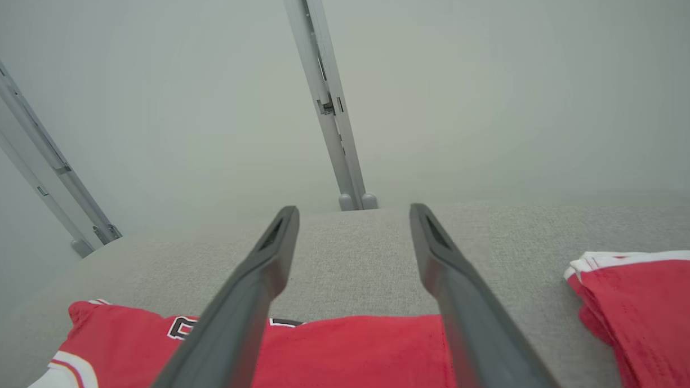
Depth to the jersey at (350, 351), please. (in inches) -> 8.6 inches
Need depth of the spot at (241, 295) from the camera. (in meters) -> 0.071 meters
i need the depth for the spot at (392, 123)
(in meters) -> 0.653 meters
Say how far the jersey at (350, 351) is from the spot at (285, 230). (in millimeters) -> 169 millimeters
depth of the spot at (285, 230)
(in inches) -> 3.7 inches
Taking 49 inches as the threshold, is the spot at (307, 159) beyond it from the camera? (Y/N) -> N
